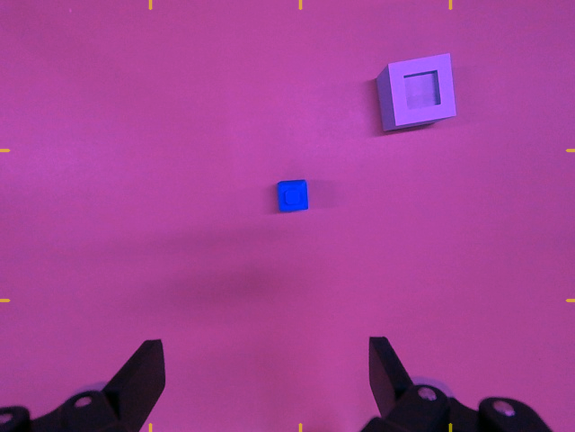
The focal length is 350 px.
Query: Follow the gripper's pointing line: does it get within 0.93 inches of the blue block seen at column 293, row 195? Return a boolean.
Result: False
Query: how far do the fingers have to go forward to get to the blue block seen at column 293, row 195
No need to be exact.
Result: About 15 inches.
